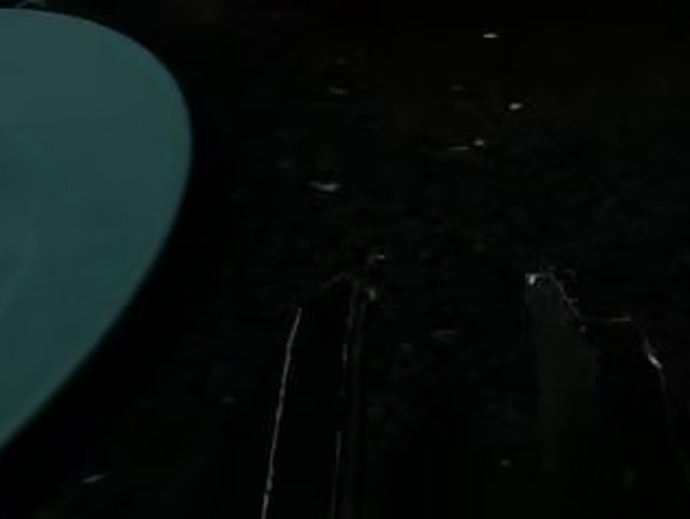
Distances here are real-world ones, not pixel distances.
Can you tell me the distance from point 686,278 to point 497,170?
0.053 meters

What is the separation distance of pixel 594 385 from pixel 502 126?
0.141 meters

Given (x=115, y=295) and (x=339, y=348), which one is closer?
(x=339, y=348)

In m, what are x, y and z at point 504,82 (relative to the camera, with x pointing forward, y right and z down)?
(0.233, 0.042, -0.047)

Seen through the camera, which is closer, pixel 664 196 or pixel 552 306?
pixel 552 306

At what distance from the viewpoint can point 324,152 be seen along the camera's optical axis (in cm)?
22.1

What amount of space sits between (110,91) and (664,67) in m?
0.144

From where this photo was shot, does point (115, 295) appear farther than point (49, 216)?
No

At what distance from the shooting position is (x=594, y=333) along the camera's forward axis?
0.090 m

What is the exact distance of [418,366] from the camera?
0.541ft

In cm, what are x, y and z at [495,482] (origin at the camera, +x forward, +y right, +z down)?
(13.5, 2.3, 3.3)

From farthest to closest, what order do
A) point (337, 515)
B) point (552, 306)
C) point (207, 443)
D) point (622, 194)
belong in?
point (622, 194) → point (207, 443) → point (552, 306) → point (337, 515)

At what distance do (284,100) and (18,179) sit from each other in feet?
0.231

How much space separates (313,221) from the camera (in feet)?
0.659

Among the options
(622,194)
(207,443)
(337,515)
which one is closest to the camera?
(337,515)

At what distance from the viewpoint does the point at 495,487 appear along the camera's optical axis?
13.5 cm

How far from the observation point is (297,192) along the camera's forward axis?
0.687 feet

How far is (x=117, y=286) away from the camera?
0.567ft

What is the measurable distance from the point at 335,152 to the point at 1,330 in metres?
0.086

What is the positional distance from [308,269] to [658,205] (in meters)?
0.076

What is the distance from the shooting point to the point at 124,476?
155 mm

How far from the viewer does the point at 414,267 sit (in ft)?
0.607

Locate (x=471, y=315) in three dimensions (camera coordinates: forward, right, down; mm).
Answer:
(172, 24, 11)
